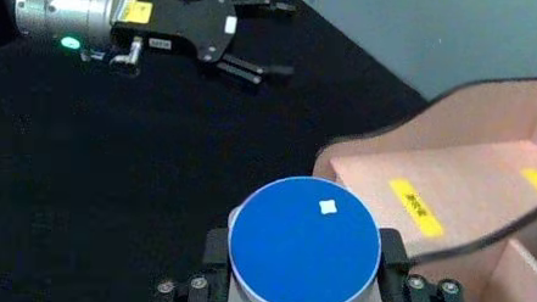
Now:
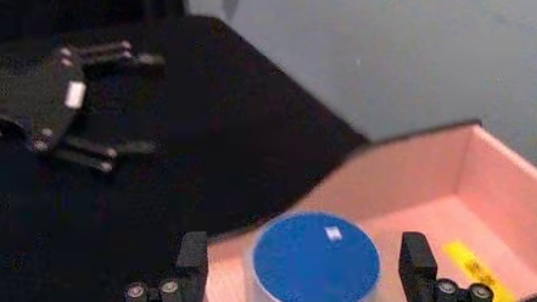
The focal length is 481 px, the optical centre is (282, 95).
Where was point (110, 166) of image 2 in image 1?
[258, 80]
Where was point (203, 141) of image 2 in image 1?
[297, 95]
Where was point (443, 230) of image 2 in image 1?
[519, 162]
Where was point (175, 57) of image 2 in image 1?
[265, 28]
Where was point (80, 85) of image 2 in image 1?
[235, 19]
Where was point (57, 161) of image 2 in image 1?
[217, 71]
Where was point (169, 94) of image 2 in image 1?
[263, 56]
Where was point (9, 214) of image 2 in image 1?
[143, 129]
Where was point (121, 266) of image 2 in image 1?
[238, 175]
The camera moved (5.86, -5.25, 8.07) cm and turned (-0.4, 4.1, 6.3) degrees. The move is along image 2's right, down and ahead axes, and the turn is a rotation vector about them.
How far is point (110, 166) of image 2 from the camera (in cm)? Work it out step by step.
Same point in image 1: (258, 80)
Lens distortion: small
With the camera's turn undone = (258, 80) rotated by (0.4, -4.1, -6.3) degrees = (222, 81)
Shift in x = 222 − 110 = 112 px
Pixels from centre = 222 − 282 = -60 px
Depth = (focal length × move right − pixels from centre × move ahead) ÷ shift = (481 × 5.86 − (-60) × 8.07) ÷ 112 = (2818.66 − (-484.2)) ÷ 112 = 3302.86 ÷ 112 = 29.5 cm
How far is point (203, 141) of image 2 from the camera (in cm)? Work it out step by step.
Same point in image 1: (297, 95)
Lens distortion: small
With the camera's turn undone = (297, 95) rotated by (0.4, -4.1, -6.3) degrees = (262, 92)
Shift in x = 262 − 203 = 59 px
Pixels from centre = 262 − 282 = -20 px
Depth = (focal length × move right − pixels from centre × move ahead) ÷ shift = (481 × 5.86 − (-20) × 8.07) ÷ 59 = (2818.66 − (-161.4)) ÷ 59 = 2980.06 ÷ 59 = 50.5 cm
